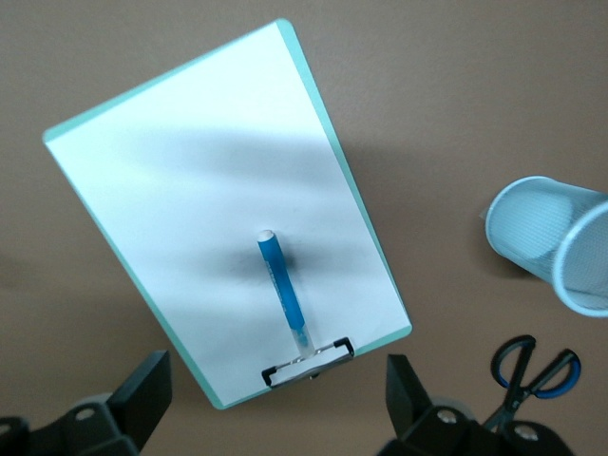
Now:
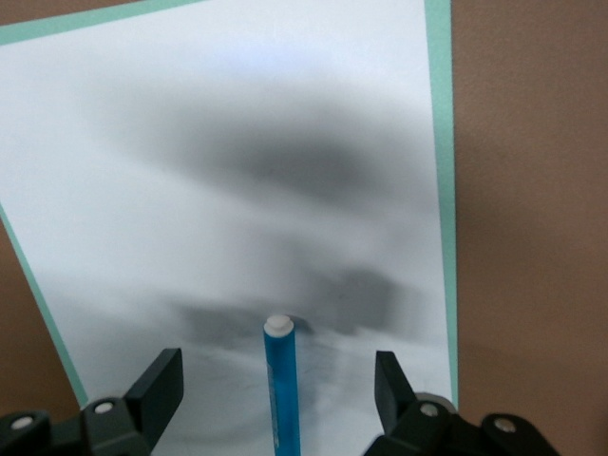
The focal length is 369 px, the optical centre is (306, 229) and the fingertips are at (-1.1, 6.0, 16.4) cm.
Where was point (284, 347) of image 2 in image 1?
[272, 246]
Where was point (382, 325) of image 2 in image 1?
[324, 219]
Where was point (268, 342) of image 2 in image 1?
[261, 247]
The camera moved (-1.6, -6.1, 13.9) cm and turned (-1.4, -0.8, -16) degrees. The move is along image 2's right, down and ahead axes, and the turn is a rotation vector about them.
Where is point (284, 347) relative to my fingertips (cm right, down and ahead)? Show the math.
In image 1: (272, 246)
Lens distortion: small
With the camera's turn undone = (272, 246) rotated by (1.4, 0.8, 16) degrees = (275, 228)
Parallax in y = 228 − 347 = -119 px
Pixels from centre = 228 − 229 = -1 px
Depth = (focal length × move down − pixels from centre × move ahead) ÷ parallax = (369 × (-6.1) − (-1) × 13.9) ÷ (-119) = (-2250.9 − (-13.9)) ÷ (-119) = -2237 ÷ (-119) = 18.8 cm
Right of the camera = (x − centre x) × depth ÷ focal length = (284 − 306) × 18.8 ÷ 369 = -1.1 cm
Down from the camera = (y − centre y) × depth ÷ focal length = (347 − 229) × 18.8 ÷ 369 = 6.0 cm
Offset = (right, down, depth) − fingertips = (-1.1, 6.0, 18.8) − (-1.1, 6.0, 16.4) = (0.0, 0.0, 2.4) cm
If I closed now, would that point be between the fingertips? no
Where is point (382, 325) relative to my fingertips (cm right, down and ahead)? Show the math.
In image 1: (324, 219)
Lens distortion: small
With the camera's turn undone = (324, 219) rotated by (1.4, 0.8, 16) degrees = (332, 216)
Parallax in y = 216 − 325 = -109 px
Pixels from centre = 216 − 229 = -13 px
Depth = (focal length × move down − pixels from centre × move ahead) ÷ parallax = (369 × (-6.1) − (-13) × 13.9) ÷ (-109) = (-2250.9 − (-180.7)) ÷ (-109) = -2070.2 ÷ (-109) = 19.0 cm
Right of the camera = (x − centre x) × depth ÷ focal length = (382 − 306) × 19.0 ÷ 369 = 3.9 cm
Down from the camera = (y − centre y) × depth ÷ focal length = (325 − 229) × 19.0 ÷ 369 = 4.9 cm
Offset = (right, down, depth) − fingertips = (3.9, 4.9, 19.0) − (-1.1, 6.0, 16.4) = (5.0, -1.1, 2.6) cm
If I closed now, would that point be between the fingertips? no
